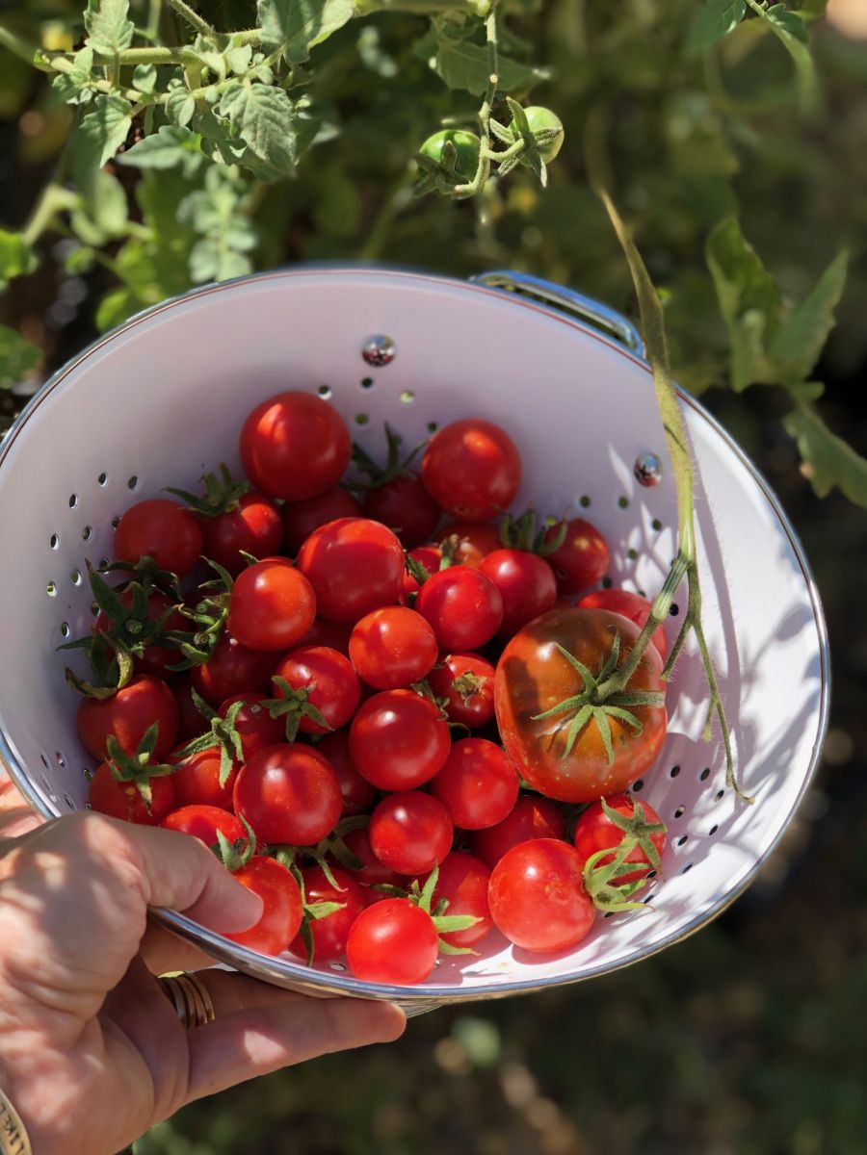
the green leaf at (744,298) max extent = 5.5 cm.
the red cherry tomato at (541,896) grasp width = 3.1 cm.
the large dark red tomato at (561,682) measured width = 5.5 cm.
